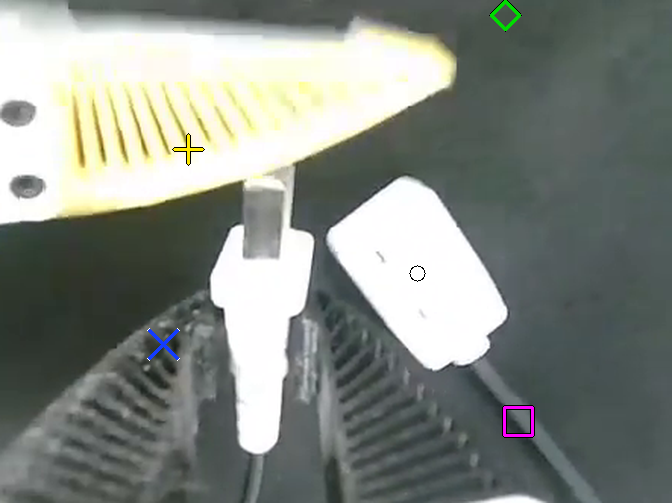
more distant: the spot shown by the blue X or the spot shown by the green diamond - the spot shown by the green diamond
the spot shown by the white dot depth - 18.4 centimetres
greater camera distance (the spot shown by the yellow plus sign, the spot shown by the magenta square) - the spot shown by the magenta square
